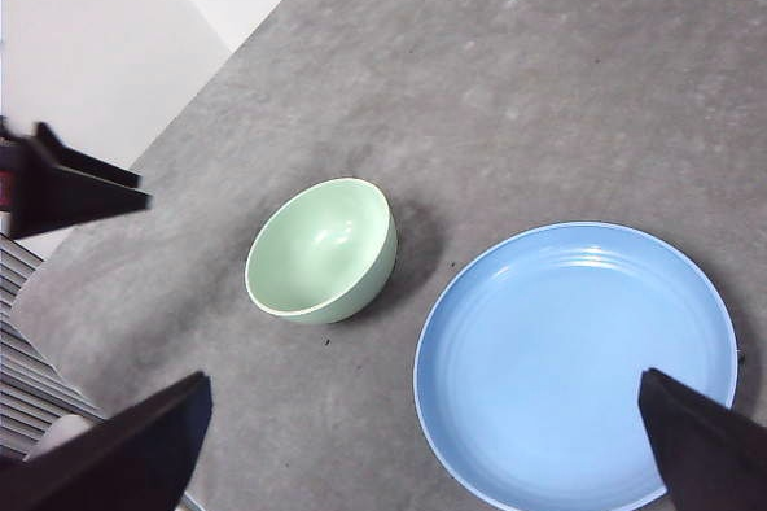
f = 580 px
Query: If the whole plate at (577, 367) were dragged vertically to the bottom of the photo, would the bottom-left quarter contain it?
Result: no
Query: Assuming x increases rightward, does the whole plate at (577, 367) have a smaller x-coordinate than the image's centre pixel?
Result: no
